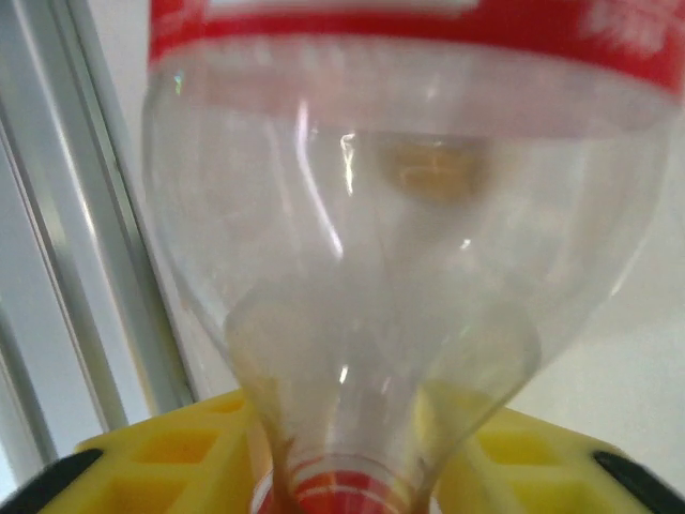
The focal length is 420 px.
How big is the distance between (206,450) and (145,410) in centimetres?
5.3

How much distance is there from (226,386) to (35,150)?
78 mm

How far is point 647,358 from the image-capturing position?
0.085m

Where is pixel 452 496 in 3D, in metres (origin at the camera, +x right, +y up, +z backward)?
(0.018, -0.039, -0.069)

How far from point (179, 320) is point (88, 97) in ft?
0.197

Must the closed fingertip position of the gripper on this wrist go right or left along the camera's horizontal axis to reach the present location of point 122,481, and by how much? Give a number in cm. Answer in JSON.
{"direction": "left", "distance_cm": 3.2}

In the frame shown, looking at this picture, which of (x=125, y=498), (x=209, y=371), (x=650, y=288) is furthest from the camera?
(x=209, y=371)

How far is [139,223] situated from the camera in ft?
0.356

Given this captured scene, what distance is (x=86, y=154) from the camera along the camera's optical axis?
0.347 ft

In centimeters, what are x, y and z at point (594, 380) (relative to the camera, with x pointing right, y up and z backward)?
(5.4, -2.6, -8.8)

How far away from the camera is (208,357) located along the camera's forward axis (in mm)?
109

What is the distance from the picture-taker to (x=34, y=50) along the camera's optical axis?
0.104 meters

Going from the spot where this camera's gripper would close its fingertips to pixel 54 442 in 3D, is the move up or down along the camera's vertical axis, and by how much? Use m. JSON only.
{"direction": "down", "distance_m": 0.022}

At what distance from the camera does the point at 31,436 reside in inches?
5.01

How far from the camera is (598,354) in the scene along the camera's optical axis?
8.7 centimetres

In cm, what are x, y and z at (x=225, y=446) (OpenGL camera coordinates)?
(-1.8, -3.0, -6.5)

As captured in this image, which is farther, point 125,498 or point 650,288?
point 650,288

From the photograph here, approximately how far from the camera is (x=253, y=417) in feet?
0.251

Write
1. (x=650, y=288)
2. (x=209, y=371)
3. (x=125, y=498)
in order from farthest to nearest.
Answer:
(x=209, y=371), (x=650, y=288), (x=125, y=498)

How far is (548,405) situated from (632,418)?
0.016m

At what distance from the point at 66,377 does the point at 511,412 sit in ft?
0.381

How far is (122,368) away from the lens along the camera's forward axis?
113 mm

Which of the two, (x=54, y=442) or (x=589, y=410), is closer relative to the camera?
(x=589, y=410)

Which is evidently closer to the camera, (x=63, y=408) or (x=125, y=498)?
(x=125, y=498)

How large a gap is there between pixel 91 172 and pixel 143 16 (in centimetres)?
4.0

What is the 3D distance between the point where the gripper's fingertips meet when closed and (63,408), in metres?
0.086

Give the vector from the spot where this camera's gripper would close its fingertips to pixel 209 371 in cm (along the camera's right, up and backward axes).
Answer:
(-3.6, 0.4, -1.6)
